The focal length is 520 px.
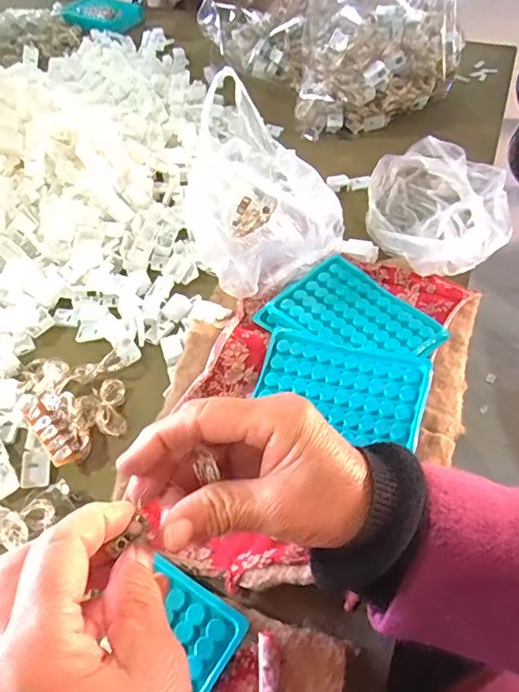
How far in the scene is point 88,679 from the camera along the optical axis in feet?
0.571

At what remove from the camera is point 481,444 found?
1.144 metres

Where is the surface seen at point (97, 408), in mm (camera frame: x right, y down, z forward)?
(-131, 50, 417)

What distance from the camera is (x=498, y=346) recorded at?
1316 millimetres

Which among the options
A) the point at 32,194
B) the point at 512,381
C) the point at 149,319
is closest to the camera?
the point at 149,319

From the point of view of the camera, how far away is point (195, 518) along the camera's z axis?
249mm

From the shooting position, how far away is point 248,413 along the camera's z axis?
26.0 cm

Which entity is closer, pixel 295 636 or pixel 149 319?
pixel 295 636

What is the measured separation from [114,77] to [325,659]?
2.386ft

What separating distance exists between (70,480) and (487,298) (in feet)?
4.014

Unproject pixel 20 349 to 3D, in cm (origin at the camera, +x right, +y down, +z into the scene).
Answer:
(-21.6, 0.4, 46.7)

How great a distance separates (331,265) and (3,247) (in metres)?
0.326

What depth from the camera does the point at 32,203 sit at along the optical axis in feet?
1.768

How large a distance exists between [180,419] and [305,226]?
0.222 metres

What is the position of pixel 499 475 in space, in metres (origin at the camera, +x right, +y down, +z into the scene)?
(0.517, 0.278, 1.114)

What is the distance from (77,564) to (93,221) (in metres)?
0.410

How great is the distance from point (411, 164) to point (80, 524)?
538 mm

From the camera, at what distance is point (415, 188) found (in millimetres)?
585

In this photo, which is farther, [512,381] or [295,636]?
[512,381]

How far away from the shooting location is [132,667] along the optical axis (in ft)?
0.609

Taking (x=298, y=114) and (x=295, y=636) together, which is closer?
(x=295, y=636)

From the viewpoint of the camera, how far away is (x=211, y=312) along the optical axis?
47.4cm

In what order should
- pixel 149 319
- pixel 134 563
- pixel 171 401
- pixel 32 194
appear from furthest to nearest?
1. pixel 32 194
2. pixel 149 319
3. pixel 171 401
4. pixel 134 563
